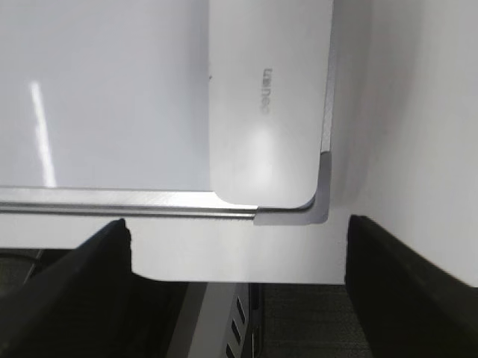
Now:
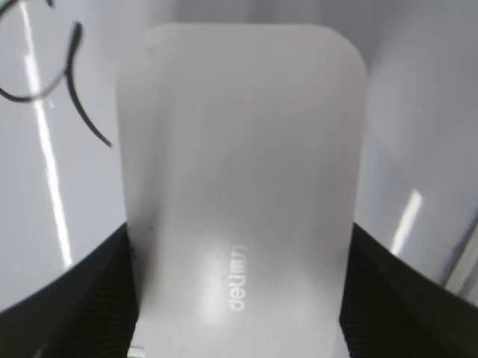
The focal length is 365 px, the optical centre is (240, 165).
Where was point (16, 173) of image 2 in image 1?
out of view
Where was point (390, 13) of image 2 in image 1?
out of view
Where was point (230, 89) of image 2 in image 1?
out of view
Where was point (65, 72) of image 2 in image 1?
out of view
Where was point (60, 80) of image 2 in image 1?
out of view
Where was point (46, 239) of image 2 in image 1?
out of view
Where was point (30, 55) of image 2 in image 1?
out of view
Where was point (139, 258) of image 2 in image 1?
on the gripper
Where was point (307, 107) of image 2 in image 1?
out of view
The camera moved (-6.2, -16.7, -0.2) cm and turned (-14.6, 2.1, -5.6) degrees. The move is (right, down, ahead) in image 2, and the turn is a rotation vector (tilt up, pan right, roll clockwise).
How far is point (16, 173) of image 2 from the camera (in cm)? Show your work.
Match in image 1: out of view, so can't triangulate
Depth by eye ≈ 19.3 cm
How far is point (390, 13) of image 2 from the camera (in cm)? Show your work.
Match in image 1: out of view, so can't triangulate
Depth by eye ≈ 13.8 cm
